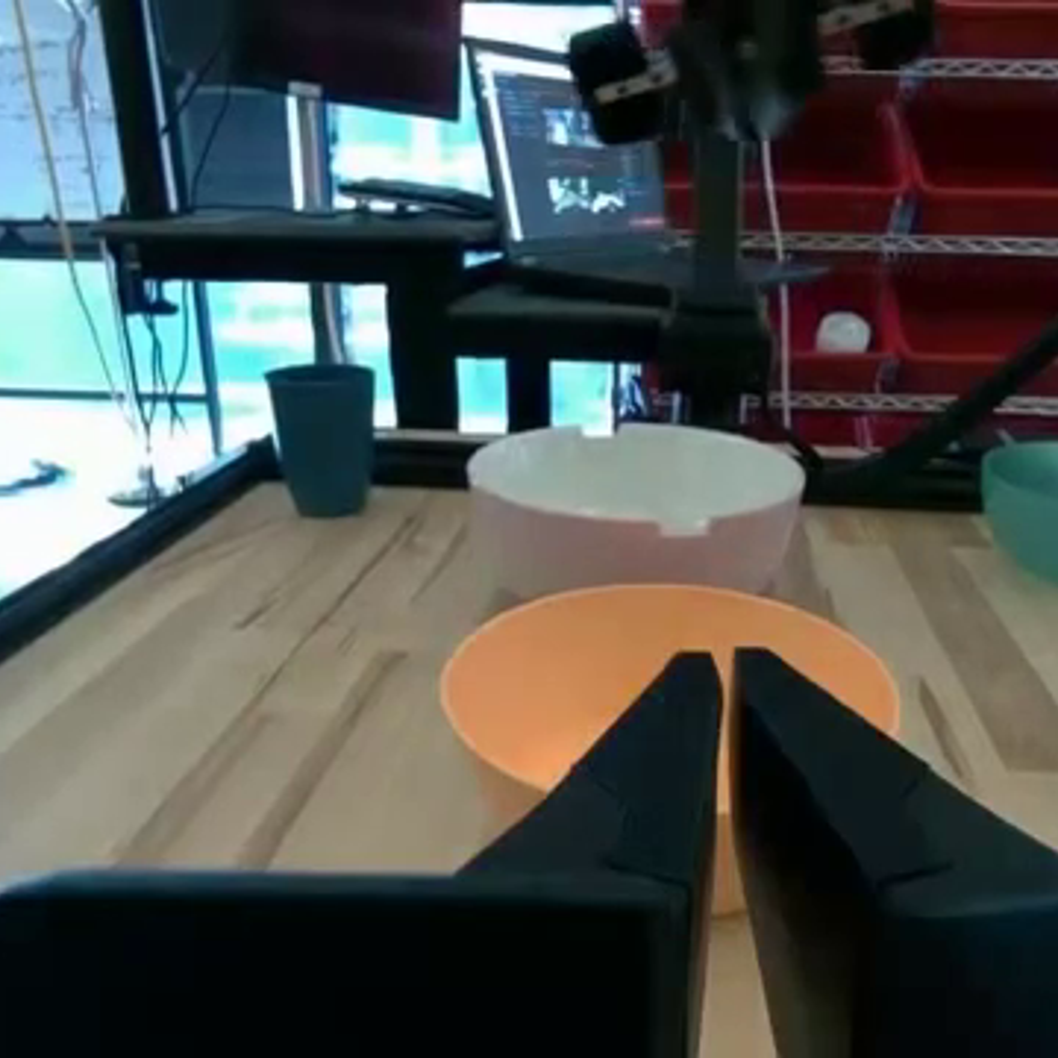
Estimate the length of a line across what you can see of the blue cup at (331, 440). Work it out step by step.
Physical span ≈ 6.7 cm
Edges: (277, 440), (371, 440)
Span in the image = 371 - 277 = 94 px
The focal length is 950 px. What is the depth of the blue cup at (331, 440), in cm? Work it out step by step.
Distance = focal length × physical span / span in the image = 950 × 6.7 / 94 = 67.7 cm
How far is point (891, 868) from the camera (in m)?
0.06
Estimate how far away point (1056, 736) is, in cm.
45.6
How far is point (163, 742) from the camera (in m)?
0.43
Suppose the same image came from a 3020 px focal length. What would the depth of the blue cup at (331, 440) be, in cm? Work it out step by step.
Distance = focal length × physical span / span in the image = 3020 × 6.7 / 94 = 215.3 cm
